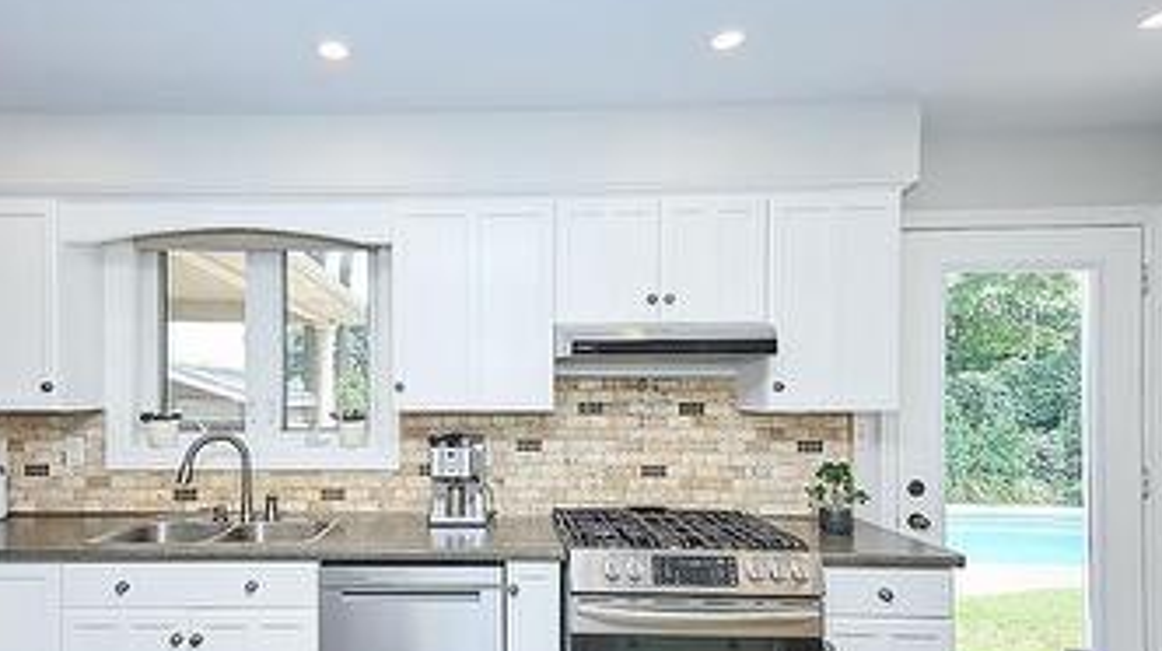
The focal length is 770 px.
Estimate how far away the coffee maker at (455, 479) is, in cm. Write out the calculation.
Opposite edges: (459, 432), (459, 527)
Real size ≈ 34.7 cm
Size in the image = 527 − 432 = 95 px
Distance from the camera = focal length × real size ÷ size in the image = 770 × 34.7 ÷ 95 = 281.3 cm
